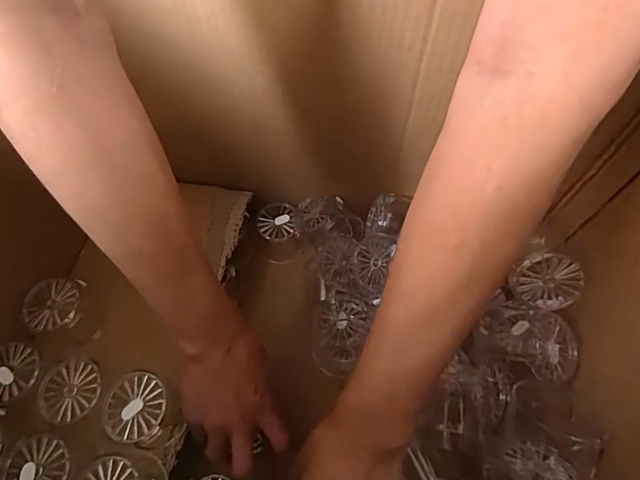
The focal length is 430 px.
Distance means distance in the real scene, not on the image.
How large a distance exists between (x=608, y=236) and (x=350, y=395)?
224 mm

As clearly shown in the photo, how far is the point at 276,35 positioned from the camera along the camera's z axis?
0.307 metres

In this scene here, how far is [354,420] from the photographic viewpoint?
0.961ft

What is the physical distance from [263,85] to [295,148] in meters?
0.081

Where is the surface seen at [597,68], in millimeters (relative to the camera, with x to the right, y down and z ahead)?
(105, -65, 166)

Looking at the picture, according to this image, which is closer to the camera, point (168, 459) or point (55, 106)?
point (55, 106)

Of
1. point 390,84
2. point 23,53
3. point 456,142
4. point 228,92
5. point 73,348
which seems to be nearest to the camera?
point 23,53

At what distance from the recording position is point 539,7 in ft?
0.534

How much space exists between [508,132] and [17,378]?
0.409 metres

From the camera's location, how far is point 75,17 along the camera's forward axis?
17.6 cm

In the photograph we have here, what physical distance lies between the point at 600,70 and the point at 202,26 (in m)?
0.265

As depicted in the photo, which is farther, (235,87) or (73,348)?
(73,348)

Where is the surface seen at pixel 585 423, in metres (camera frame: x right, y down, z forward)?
(0.192, 0.132, 0.343)

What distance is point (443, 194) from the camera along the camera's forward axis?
0.212m

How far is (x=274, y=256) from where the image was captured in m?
0.535

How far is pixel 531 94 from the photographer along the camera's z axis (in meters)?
0.176

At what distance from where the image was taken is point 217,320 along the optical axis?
317 mm

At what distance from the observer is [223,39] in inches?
12.59

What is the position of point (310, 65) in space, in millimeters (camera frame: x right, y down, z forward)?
(-7, -137, 328)

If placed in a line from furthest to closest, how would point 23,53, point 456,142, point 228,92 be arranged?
point 228,92 > point 456,142 > point 23,53

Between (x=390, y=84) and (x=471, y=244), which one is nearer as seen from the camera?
(x=471, y=244)

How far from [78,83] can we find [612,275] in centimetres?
36.2

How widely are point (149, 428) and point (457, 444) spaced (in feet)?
0.844
